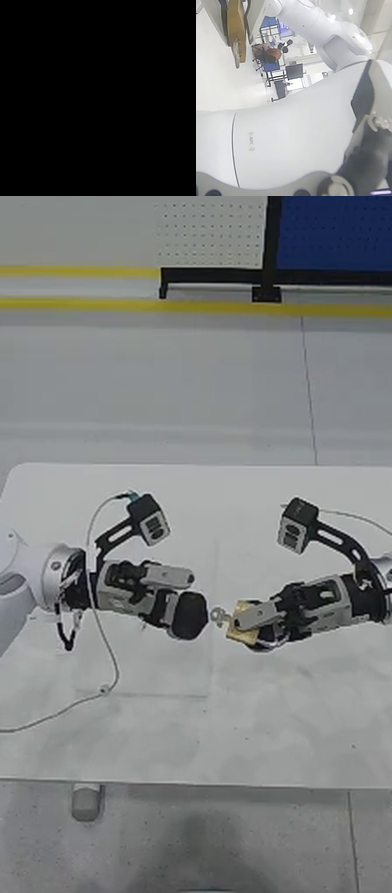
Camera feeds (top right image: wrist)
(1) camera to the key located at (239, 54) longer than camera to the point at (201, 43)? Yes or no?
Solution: No.
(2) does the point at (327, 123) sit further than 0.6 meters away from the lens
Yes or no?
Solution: No.
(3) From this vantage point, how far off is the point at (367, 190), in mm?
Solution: That's 71 millimeters.
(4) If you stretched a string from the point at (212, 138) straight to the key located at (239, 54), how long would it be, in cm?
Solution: I get 36.3 centimeters.
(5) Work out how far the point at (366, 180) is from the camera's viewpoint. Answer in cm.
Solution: I'd say 7.3 centimeters.
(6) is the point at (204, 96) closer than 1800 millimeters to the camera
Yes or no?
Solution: No.
